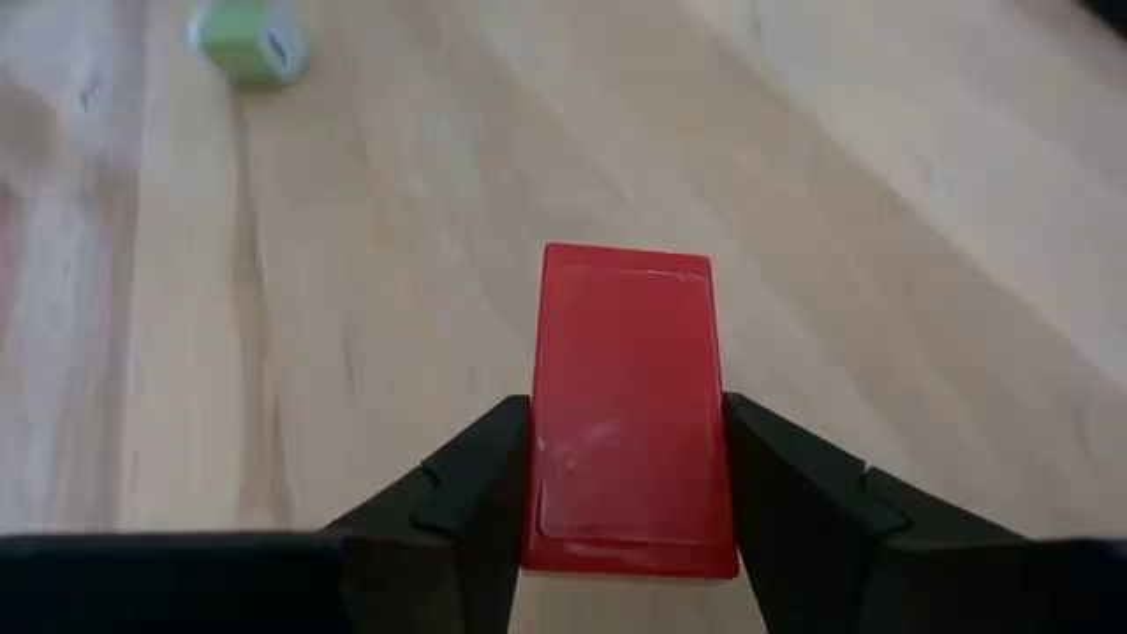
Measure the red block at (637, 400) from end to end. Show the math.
Real size ≈ 5.9 cm
Edge pixels: (629, 572), (644, 252)
Size in pixels = sqrt((644 - 629)^2 + (572 - 252)^2) = 320 px
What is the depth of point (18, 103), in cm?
29.2
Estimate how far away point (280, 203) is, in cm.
21.2
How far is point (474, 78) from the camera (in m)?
0.232
